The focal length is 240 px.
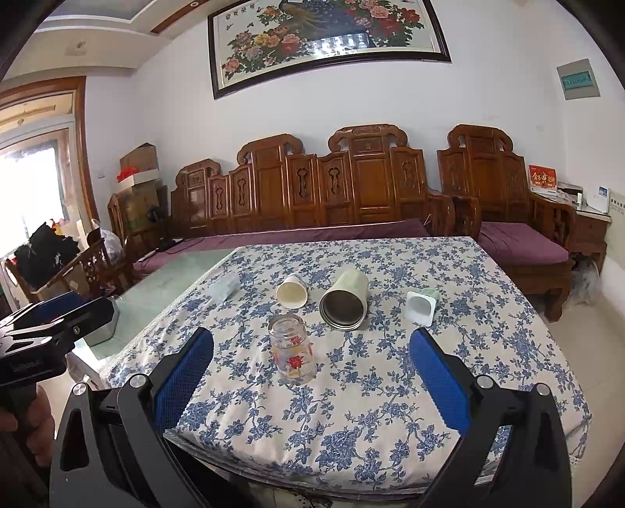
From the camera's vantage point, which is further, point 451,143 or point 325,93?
point 325,93

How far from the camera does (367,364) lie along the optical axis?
372 mm

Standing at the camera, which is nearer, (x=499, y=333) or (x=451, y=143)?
(x=499, y=333)

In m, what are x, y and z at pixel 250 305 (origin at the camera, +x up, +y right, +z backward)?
(-0.109, -0.154, -0.599)

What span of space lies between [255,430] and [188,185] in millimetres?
2082

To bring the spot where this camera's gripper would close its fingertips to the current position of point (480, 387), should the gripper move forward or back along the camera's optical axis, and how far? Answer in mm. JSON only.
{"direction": "back", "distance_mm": 68}

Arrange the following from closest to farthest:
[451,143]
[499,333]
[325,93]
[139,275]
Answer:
1. [499,333]
2. [451,143]
3. [325,93]
4. [139,275]

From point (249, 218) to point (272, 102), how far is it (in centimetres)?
90.3

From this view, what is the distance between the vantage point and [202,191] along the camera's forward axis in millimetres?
1827

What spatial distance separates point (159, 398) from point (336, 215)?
60.75 inches

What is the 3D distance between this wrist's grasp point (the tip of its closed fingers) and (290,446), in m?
0.243

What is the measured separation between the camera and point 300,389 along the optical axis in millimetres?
347

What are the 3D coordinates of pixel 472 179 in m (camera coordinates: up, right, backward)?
(0.540, 1.037, -1.228)

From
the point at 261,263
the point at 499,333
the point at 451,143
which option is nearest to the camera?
the point at 499,333

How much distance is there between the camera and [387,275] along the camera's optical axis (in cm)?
63.7

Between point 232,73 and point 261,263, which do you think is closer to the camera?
point 261,263

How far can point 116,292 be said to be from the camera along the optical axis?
3.754ft

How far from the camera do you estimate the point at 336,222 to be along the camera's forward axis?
1.556 meters

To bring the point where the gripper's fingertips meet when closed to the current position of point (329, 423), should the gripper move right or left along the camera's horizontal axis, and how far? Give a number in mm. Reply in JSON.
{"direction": "right", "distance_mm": 24}

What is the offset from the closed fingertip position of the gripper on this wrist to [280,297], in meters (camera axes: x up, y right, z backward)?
(-0.042, -0.073, -0.426)

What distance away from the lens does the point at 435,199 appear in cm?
104.9

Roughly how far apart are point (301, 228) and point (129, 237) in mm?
1420

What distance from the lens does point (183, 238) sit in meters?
1.903

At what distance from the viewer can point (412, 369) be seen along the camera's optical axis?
340 mm

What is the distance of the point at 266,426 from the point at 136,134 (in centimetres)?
291.3

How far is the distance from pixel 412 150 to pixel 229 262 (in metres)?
1.274

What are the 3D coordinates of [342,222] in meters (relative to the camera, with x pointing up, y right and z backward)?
(0.263, 0.206, -1.546)
